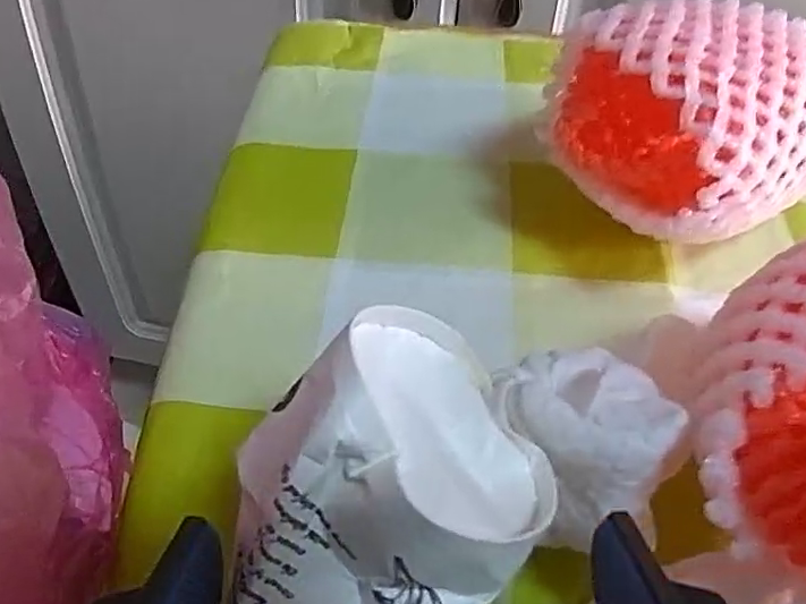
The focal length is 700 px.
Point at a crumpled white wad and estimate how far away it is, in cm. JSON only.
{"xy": [595, 426], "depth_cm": 13.4}
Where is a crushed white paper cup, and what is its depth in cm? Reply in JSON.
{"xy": [403, 517], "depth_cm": 10.7}
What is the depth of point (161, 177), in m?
0.546
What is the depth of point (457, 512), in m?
0.109
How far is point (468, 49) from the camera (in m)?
0.300
